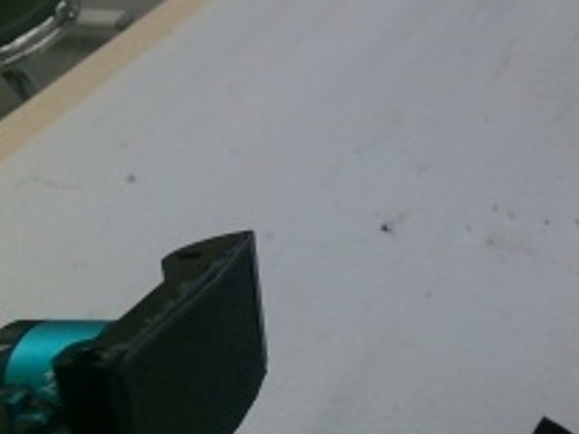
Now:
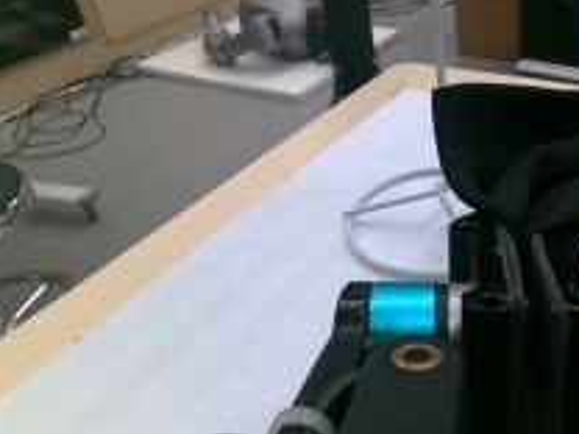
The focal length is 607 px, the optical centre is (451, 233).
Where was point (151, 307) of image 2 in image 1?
[229, 5]
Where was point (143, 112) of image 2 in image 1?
out of view
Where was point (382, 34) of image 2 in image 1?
out of view
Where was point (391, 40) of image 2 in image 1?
out of view
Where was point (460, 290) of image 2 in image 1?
on the gripper
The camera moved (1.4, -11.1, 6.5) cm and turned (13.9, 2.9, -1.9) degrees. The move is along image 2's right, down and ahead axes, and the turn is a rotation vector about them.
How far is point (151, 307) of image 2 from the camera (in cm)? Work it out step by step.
Match in image 1: (229, 5)
Lens distortion: small
Without the rotation = (229, 5) rotated by (-13.9, -2.9, 1.9) degrees = (213, 152)
Disparity in y = 152 - 307 = -155 px
Pixels from centre = 152 - 233 = -81 px
Depth = (focal length * move down - pixels from centre * move ahead) / disparity = (607 * (-11.1) - (-81) * 6.5) / (-155) = (-6737.7 - (-526.5)) / (-155) = -6211.2 / (-155) = 40.1 cm
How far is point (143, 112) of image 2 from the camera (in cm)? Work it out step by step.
Match in image 1: out of view, so can't triangulate
Depth by eye: about 222.7 cm
